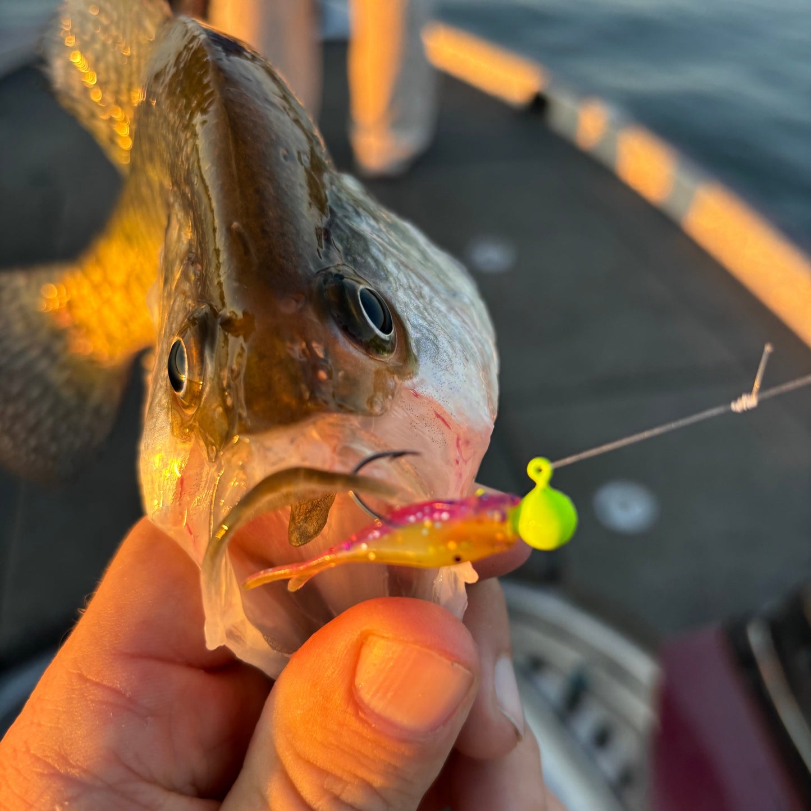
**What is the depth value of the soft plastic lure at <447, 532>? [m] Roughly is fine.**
0.13 m, roughly.

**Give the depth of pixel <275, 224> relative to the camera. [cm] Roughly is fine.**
About 14 cm.

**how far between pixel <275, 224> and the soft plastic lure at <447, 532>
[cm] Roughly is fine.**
~5 cm

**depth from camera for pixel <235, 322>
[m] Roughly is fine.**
I'd say 0.14 m.

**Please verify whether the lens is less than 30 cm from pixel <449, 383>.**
yes

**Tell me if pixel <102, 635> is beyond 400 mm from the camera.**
no

